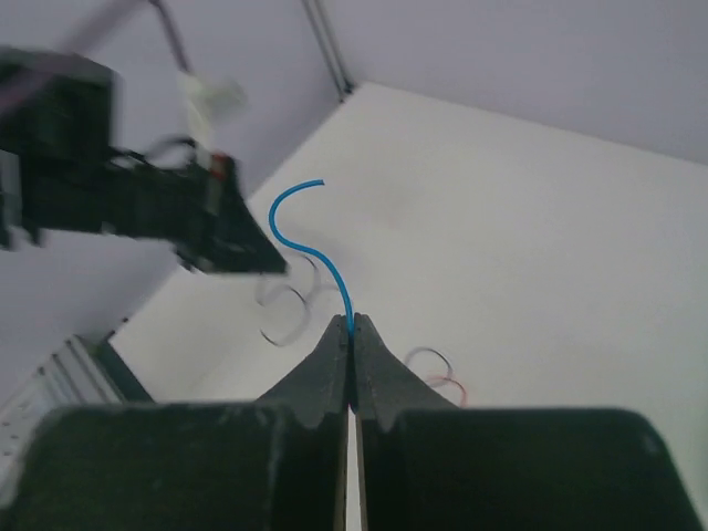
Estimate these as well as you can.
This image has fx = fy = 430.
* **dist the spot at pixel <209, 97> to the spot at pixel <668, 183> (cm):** 57
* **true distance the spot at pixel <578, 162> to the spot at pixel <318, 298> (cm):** 43
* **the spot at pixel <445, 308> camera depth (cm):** 56
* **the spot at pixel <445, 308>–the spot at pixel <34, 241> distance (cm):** 44
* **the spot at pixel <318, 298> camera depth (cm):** 63
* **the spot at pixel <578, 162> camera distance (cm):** 62
